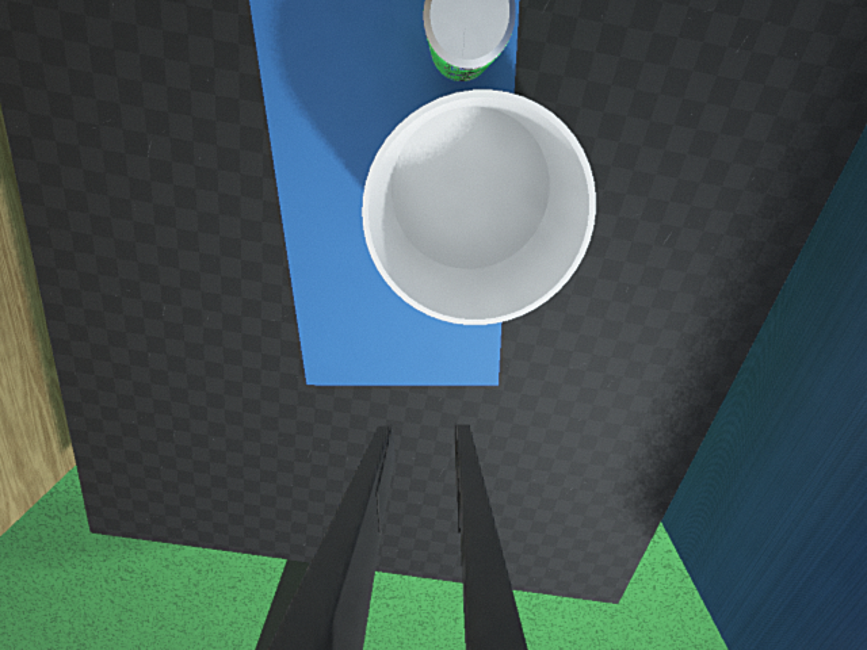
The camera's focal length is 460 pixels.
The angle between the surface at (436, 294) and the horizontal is 89 degrees.
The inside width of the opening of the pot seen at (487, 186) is 0.153 metres.
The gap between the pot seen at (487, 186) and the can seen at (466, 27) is 0.012 metres.
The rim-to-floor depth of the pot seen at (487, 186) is 0.116 metres.
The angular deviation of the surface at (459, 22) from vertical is 90 degrees.
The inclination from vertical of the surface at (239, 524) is 90 degrees.
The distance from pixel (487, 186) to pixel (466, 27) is 0.167 metres.
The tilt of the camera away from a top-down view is 25 degrees.
